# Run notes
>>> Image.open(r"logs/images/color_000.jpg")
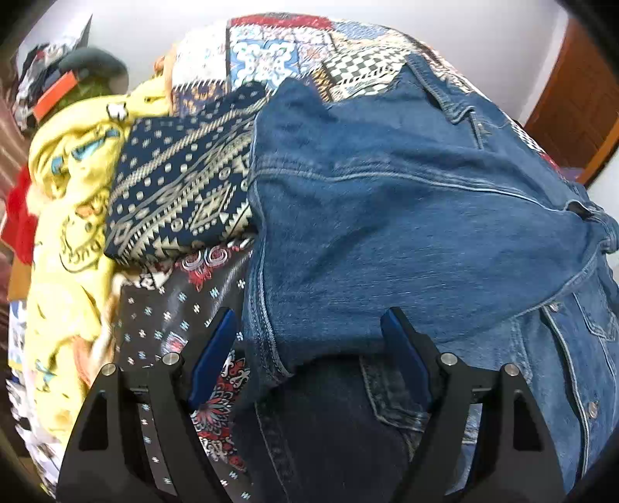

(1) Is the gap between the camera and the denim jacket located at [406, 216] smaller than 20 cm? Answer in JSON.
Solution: {"estimate": true}
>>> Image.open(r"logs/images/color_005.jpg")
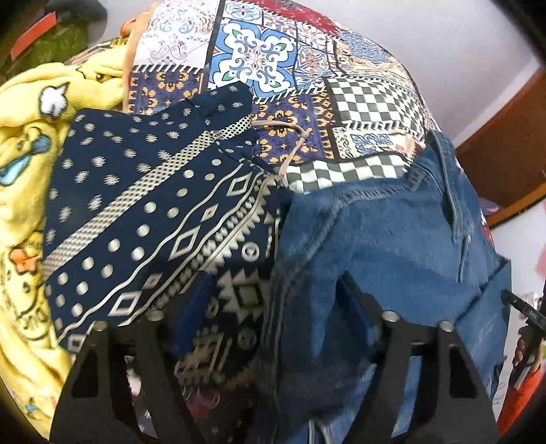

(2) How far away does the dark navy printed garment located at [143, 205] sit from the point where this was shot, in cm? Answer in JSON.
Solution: {"estimate_cm": 13.1}
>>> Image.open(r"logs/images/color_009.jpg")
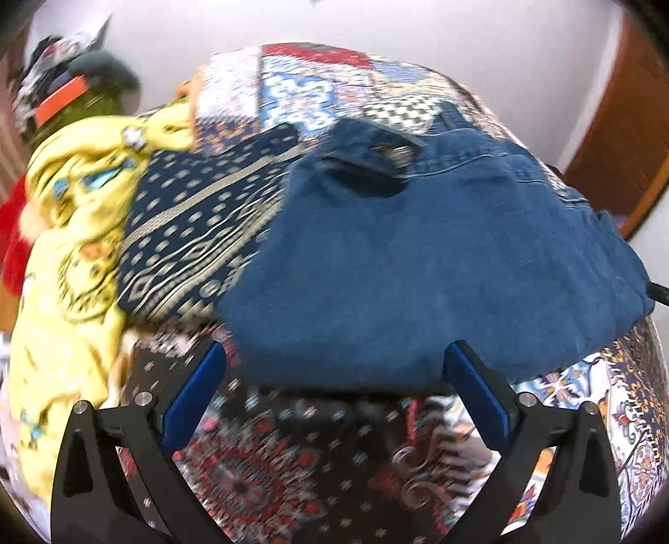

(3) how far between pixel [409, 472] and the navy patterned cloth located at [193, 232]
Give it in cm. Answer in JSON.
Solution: {"estimate_cm": 23.8}
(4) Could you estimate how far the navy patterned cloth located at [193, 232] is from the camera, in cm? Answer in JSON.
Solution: {"estimate_cm": 20.3}
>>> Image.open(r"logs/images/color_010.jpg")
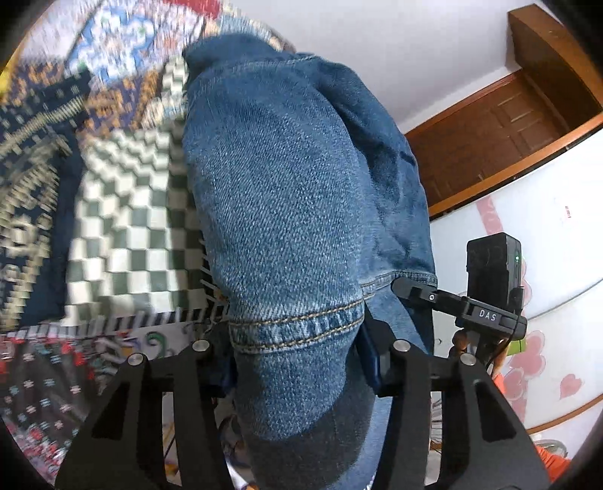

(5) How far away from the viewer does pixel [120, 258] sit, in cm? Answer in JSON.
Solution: {"estimate_cm": 11.9}
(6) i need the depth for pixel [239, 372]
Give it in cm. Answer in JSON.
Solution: {"estimate_cm": 8.0}
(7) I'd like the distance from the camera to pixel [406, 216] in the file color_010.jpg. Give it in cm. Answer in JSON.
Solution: {"estimate_cm": 15.7}
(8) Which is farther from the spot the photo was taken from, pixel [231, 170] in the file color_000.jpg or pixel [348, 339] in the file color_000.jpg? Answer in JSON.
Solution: {"estimate": "pixel [231, 170] in the file color_000.jpg"}
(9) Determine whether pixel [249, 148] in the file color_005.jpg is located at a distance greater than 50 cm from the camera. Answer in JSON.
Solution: {"estimate": false}
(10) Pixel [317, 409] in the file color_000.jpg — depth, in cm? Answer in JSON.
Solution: {"estimate_cm": 9.8}
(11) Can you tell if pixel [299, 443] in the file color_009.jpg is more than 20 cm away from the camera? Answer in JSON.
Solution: {"estimate": false}
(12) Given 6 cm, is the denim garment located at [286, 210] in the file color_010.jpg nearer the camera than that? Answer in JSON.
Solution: {"estimate": false}
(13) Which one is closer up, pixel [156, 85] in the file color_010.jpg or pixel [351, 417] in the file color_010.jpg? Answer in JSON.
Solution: {"estimate": "pixel [351, 417] in the file color_010.jpg"}
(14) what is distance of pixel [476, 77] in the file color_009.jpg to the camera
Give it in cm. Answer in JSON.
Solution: {"estimate_cm": 101.8}
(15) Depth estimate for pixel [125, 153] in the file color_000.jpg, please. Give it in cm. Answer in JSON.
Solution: {"estimate_cm": 20.8}
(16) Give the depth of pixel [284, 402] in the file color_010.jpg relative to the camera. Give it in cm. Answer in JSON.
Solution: {"estimate_cm": 7.8}
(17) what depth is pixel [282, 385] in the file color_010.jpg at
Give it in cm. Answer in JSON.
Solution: {"estimate_cm": 7.9}
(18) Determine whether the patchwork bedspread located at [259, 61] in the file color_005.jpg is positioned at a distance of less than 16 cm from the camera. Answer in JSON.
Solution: {"estimate": false}
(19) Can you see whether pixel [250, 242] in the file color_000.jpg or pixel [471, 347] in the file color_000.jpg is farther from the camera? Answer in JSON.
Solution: {"estimate": "pixel [250, 242] in the file color_000.jpg"}
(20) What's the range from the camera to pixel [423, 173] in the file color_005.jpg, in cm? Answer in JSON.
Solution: {"estimate_cm": 16.3}
